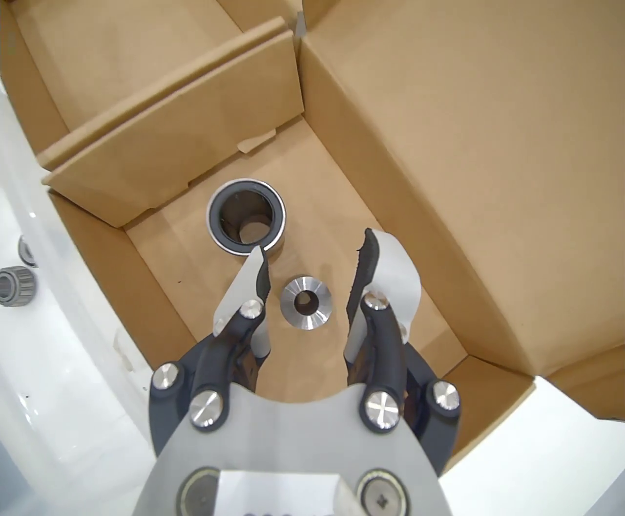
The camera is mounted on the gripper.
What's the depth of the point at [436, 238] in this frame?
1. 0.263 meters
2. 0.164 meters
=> 2.
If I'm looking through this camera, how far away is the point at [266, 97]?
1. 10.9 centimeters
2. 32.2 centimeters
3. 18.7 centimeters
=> 3.
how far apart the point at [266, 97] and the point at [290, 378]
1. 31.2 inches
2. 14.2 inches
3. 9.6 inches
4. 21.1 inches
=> 3.
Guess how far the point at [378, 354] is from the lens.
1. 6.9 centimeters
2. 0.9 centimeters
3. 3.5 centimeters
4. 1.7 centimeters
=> 1.
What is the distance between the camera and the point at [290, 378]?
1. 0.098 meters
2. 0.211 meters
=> 2.
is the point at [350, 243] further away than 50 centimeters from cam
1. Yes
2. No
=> 2.
